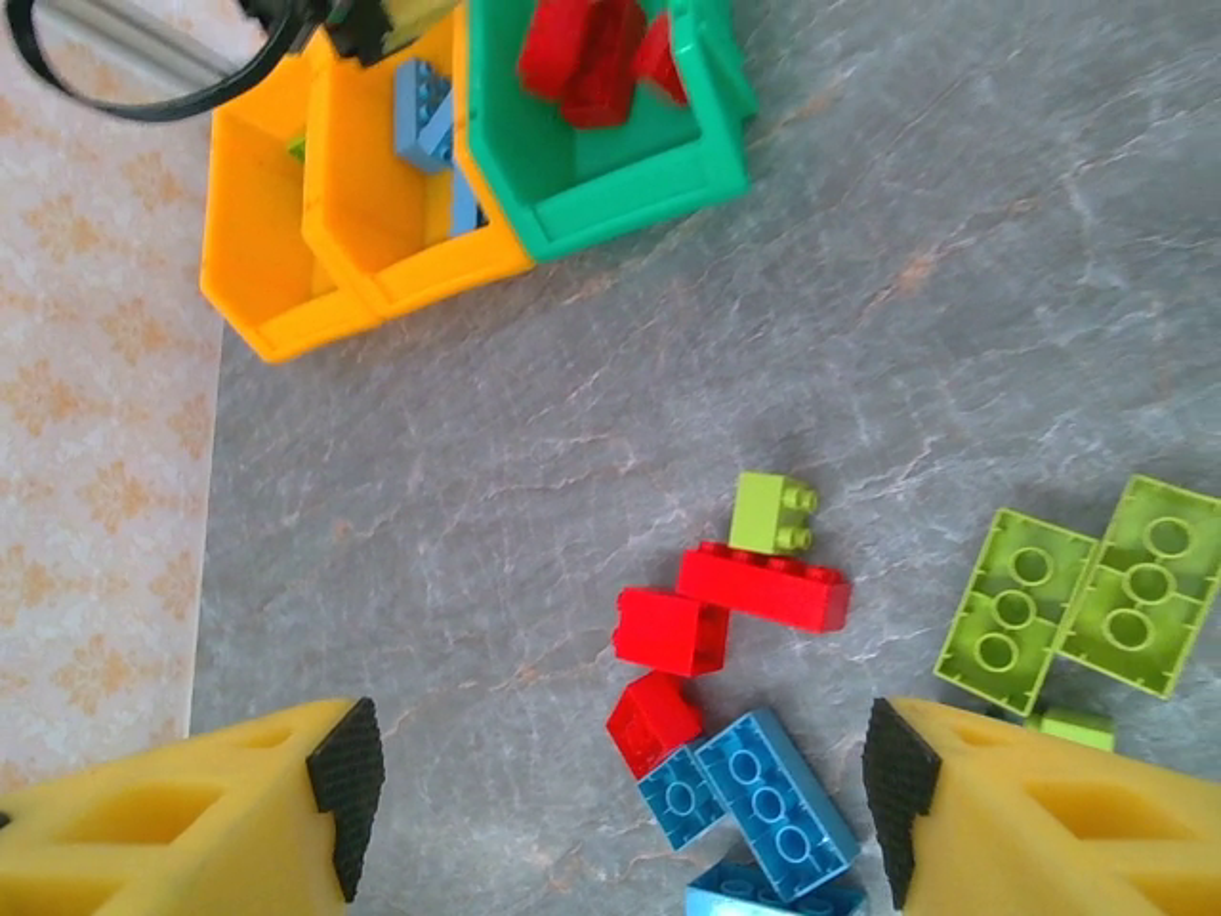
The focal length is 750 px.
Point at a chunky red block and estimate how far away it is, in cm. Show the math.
Location: (790, 592)
Opposite edges: (681, 565), (845, 606)
Apparent size = sqrt((845 - 681)^2 + (606 - 565)^2) = 169 px
Actual size ≈ 6.8 cm
Depth = focal length * actual size / apparent size = 750 * 6.8 / 169 = 30.2 cm
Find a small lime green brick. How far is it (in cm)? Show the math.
Location: (773, 504)
Opposite edges: (768, 554), (781, 475)
Apparent size = sqrt((781 - 768)^2 + (554 - 475)^2) = 80 px
Actual size ≈ 3.2 cm
Depth = focal length * actual size / apparent size = 750 * 3.2 / 80 = 30.0 cm
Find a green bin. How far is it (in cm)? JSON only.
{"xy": [569, 199], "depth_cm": 36.1}
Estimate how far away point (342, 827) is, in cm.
8.2
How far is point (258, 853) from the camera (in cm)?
6.4
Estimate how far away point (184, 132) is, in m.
0.69
